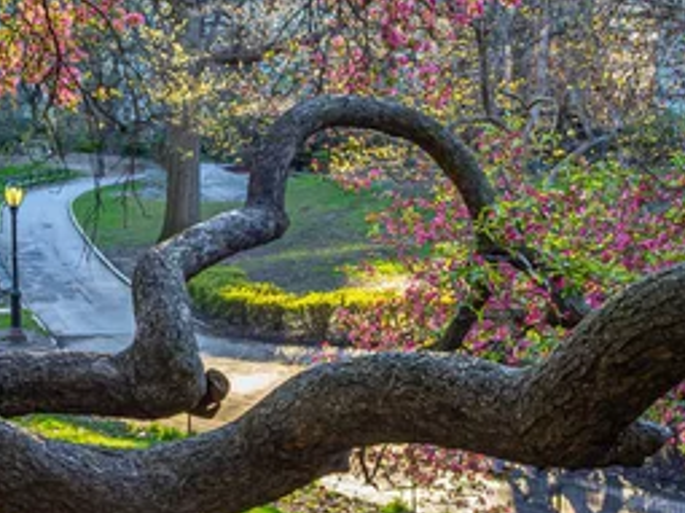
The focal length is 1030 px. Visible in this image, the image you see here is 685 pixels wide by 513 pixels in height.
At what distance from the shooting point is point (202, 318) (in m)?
25.3

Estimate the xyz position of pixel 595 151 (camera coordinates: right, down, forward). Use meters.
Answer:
(4.00, -1.64, 17.49)

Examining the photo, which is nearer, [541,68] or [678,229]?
[678,229]

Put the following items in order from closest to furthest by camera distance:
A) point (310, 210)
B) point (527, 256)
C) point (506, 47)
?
point (527, 256) → point (506, 47) → point (310, 210)

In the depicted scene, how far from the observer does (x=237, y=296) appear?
24.4 meters

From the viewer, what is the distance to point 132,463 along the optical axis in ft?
11.1

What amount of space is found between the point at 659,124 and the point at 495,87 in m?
5.00

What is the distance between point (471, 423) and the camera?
9.95ft

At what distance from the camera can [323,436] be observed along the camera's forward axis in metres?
3.23

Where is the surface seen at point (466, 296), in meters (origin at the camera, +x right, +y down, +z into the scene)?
(0.78, 0.27, 6.81)

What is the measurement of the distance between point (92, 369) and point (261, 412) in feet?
3.58

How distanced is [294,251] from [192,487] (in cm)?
2869

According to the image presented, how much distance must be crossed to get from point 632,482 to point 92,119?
11.7 metres

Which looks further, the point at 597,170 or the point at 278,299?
the point at 278,299

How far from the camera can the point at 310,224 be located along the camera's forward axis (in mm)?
35218

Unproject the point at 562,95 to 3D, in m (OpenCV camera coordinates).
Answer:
(3.36, -2.46, 16.87)

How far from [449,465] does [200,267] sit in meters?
5.74

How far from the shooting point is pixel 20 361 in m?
4.12

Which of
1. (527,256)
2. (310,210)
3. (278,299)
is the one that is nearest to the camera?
(527,256)

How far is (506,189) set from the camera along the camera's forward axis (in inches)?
349

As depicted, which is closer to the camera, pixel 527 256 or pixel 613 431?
pixel 613 431

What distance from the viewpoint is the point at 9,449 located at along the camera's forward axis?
3.20 m

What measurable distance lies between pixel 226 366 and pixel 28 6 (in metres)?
13.4
